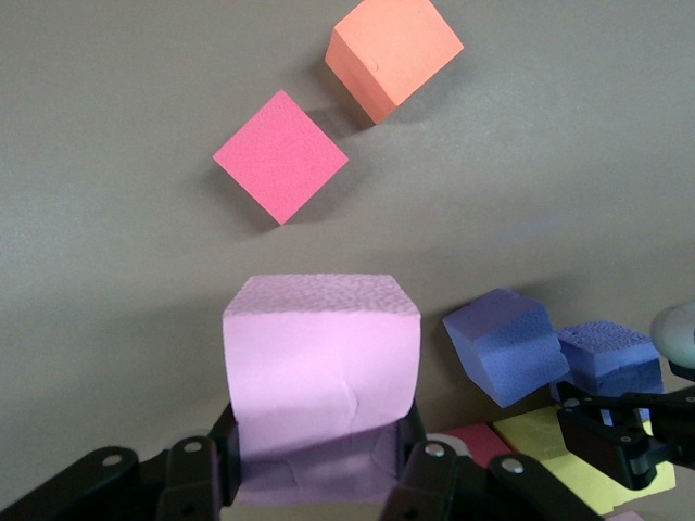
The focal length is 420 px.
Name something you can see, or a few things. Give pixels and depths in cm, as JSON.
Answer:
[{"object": "orange cube", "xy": [393, 53], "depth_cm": 26.3}, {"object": "pale pink cube", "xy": [321, 370], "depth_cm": 12.8}, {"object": "hot-pink cube", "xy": [280, 156], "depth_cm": 26.1}, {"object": "brown table", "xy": [109, 216], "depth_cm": 30.5}]

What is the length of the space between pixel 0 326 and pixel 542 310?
39.1 centimetres

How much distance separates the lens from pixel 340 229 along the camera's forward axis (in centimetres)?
33.1

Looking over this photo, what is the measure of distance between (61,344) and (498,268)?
0.348 m

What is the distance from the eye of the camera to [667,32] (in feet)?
1.157

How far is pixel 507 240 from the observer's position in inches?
13.93

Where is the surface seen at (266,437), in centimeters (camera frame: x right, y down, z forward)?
(-2.6, 5.4, 13.0)

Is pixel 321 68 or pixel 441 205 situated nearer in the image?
pixel 321 68

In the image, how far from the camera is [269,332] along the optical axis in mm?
125

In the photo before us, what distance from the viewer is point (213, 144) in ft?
1.016

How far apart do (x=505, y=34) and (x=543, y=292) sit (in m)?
0.215

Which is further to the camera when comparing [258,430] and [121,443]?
[121,443]

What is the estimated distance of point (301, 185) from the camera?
264mm

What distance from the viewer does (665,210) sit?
1.221ft

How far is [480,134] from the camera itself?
0.339 metres

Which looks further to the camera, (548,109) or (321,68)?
(548,109)

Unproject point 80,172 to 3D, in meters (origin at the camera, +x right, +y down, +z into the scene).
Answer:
(-0.193, -0.067, 0.298)

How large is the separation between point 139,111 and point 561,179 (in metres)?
0.337
